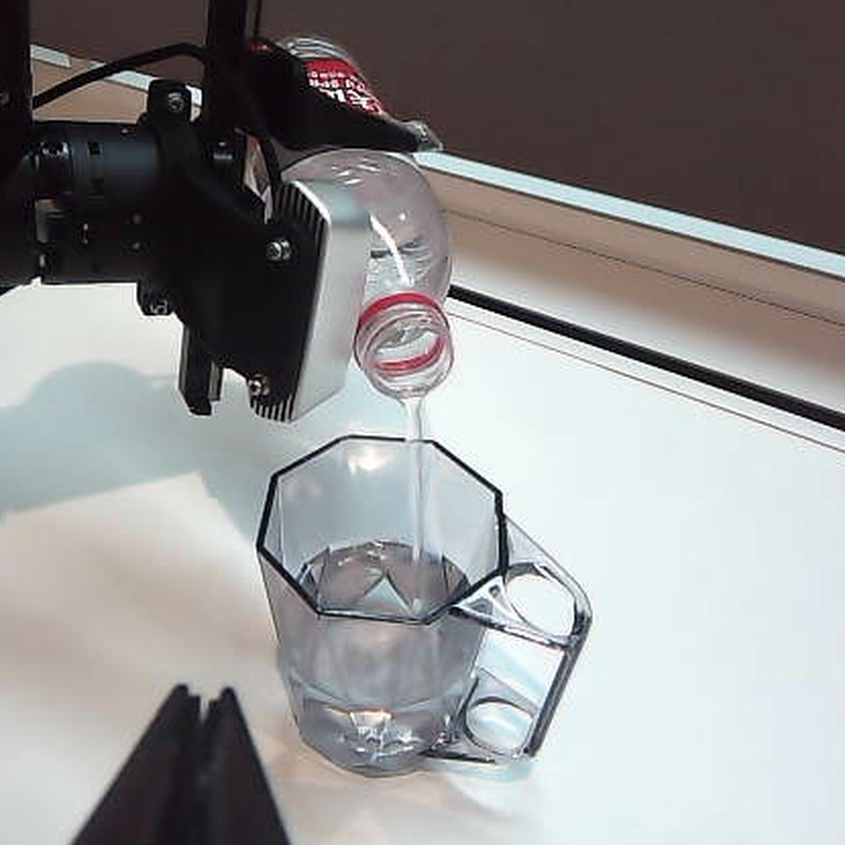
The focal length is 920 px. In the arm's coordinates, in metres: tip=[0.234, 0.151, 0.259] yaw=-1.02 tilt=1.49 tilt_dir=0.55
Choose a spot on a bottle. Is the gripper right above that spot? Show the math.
Bottle: at (375, 279)
Spot straight below the gripper: below the picture
Offset right in the picture ≈ 0.031 m
Offset up in the picture ≈ 0.191 m
Picture right, in the arm's axes = (cos(yaw), sin(yaw)) = (cos(-1.02), sin(-1.02)) = (0.523, -0.852)
Picture up, in the arm's axes = (-sin(yaw), cos(yaw)) = (0.852, 0.523)
Move = offset right * picture right + offset up * picture up = 0.031 * (0.523, -0.852) + 0.191 * (0.852, 0.523) = (0.179, 0.073) m
New position = tip + move = (0.234, 0.151) + (0.179, 0.073) = (0.413, 0.224) m
Distance to move = sqrt(0.179^2 + 0.073^2) = 0.193 m
Lined up (within 0.02 m)? 0.193 >= 0.02, so no
